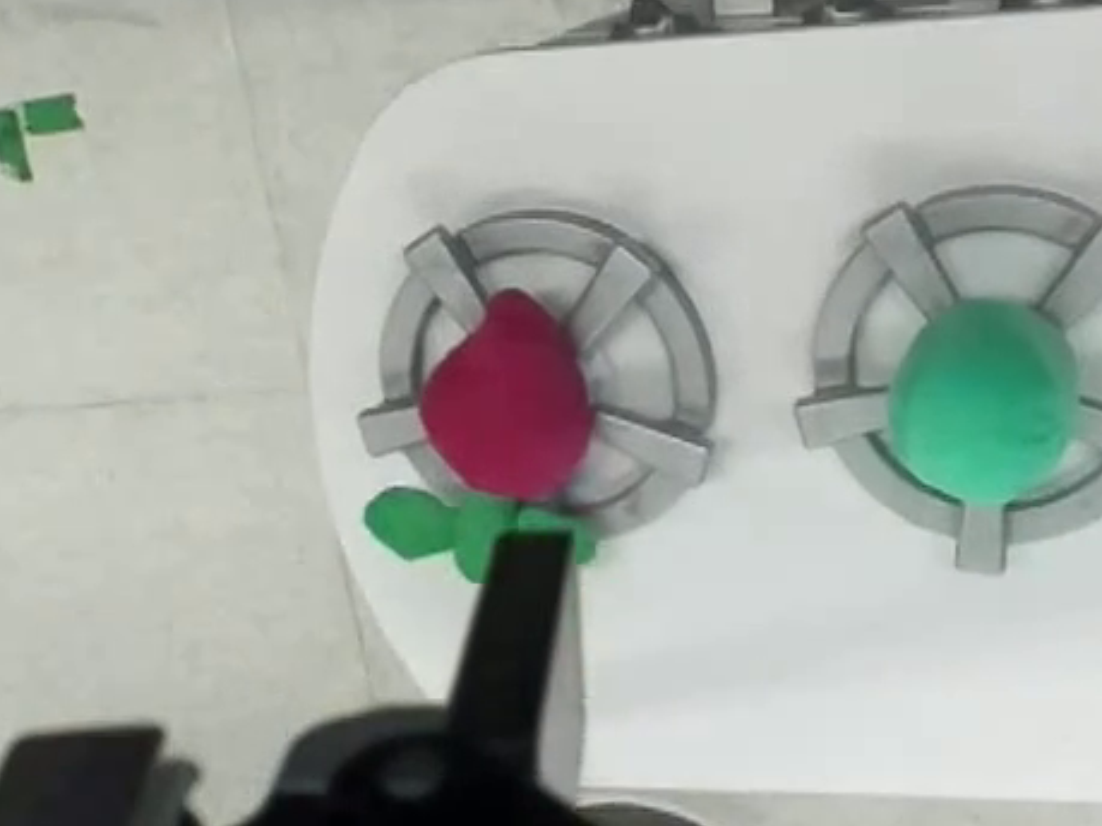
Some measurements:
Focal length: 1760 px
The camera's distance to the green ball at column 990, row 370 comes out to 0.583 m.
Measured across, the green ball at column 990, row 370 comes to 0.063 m.
